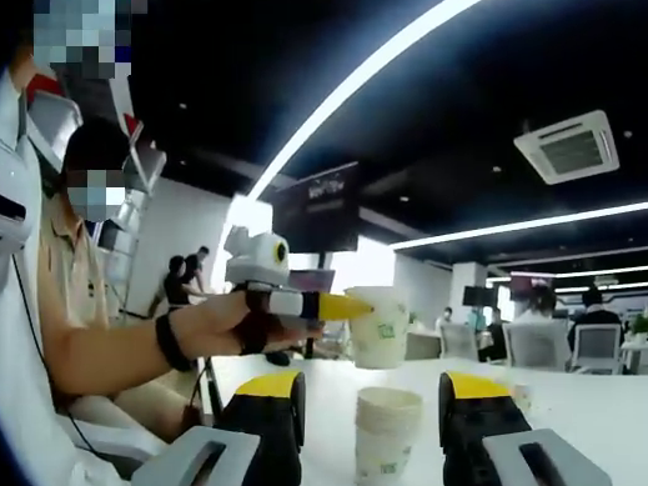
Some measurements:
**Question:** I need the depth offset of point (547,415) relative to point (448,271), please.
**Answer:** -6.09 meters.

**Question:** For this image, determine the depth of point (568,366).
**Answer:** 0.91 meters.

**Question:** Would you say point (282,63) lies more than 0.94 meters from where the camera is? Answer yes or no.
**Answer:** Yes.

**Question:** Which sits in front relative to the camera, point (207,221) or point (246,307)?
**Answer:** Point (246,307).

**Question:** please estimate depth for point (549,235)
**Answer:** 3.54 meters.

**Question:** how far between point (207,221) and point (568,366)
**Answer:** 5.50 meters.

